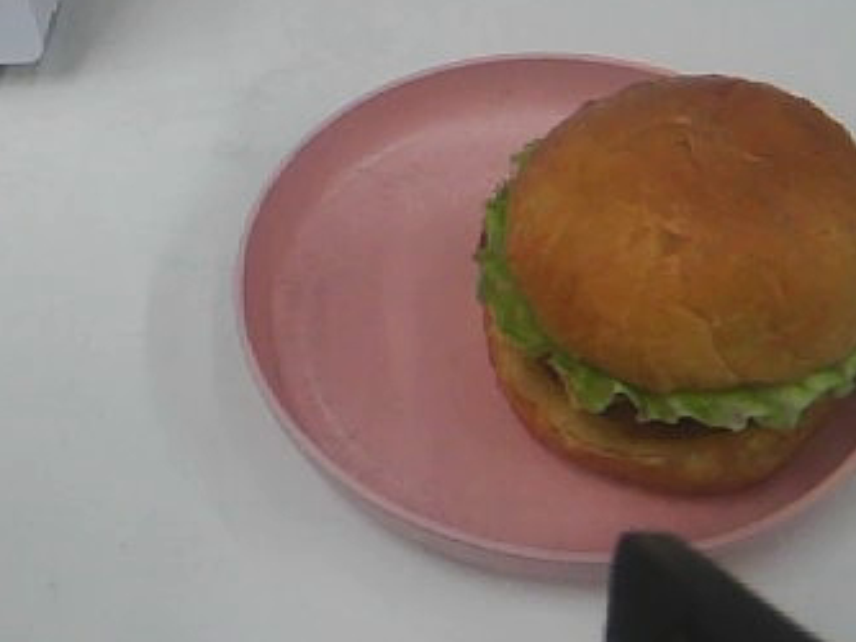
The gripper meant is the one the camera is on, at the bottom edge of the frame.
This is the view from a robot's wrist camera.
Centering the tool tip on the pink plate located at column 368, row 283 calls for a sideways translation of 5 cm to the right.
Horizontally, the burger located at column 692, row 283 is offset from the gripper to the right.
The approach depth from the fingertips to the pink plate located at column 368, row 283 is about 32 cm.
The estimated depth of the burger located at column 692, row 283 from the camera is 33 cm.
